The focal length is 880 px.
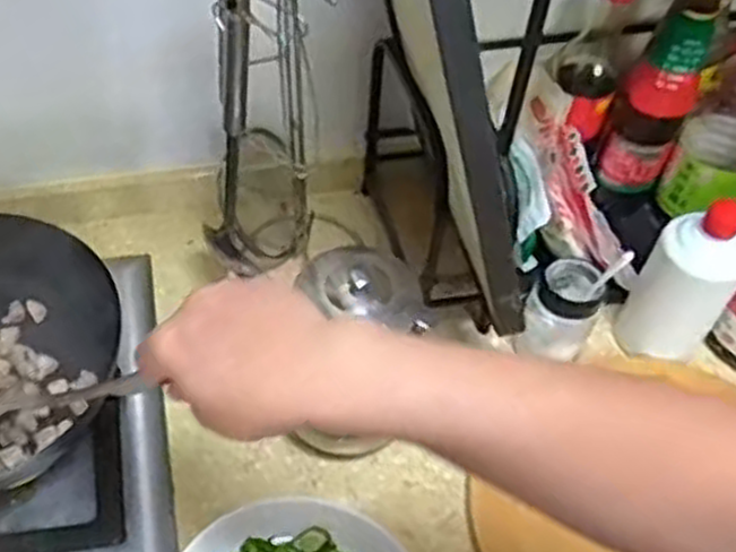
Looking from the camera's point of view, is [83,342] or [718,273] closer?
[83,342]

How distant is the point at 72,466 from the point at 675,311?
0.604 meters

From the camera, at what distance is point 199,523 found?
76.7cm

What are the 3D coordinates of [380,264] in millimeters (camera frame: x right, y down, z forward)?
(7, -9, 722)

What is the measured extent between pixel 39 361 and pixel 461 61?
45.1 centimetres

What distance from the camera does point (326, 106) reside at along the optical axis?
956 mm

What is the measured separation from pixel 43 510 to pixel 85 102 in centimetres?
42.2

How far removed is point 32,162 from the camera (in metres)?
0.917

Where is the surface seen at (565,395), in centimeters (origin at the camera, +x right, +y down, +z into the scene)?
(8.7, 5.5, 41.8)

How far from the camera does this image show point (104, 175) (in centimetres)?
93.5

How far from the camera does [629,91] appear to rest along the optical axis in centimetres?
90.7

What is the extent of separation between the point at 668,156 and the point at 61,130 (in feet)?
2.028

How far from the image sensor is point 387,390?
42.5 cm

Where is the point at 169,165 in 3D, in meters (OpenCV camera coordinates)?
(-0.218, -0.120, 0.945)

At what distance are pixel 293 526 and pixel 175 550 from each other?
0.105 metres

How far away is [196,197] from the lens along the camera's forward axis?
96.0 cm

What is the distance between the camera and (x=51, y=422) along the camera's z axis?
72.6 centimetres

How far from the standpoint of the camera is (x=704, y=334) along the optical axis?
0.929 metres

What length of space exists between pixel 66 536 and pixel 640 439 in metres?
0.516
